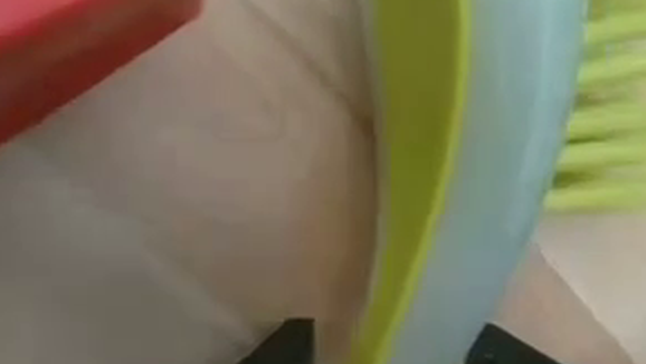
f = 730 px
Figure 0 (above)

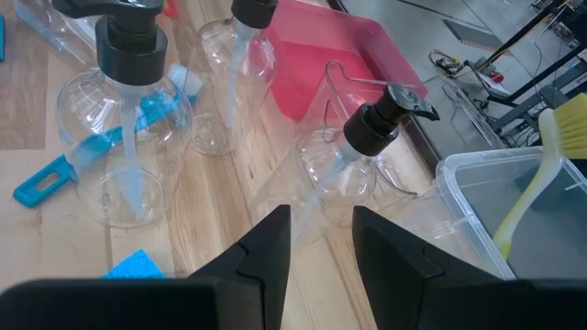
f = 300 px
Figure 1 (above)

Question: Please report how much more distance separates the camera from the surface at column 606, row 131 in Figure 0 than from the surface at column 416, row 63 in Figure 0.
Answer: 3.7 cm

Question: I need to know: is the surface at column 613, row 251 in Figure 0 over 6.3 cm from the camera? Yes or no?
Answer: yes

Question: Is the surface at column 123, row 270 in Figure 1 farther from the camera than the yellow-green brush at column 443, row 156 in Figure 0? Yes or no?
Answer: yes

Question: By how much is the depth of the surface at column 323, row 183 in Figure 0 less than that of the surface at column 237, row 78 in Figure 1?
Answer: 12.6 cm

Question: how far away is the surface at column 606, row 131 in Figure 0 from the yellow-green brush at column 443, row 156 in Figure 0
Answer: 5.5 cm

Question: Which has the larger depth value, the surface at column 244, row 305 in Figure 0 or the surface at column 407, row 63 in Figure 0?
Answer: the surface at column 244, row 305 in Figure 0

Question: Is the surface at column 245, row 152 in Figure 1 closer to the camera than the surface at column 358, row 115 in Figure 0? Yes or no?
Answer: no

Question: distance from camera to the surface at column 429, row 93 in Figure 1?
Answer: 48.7 cm

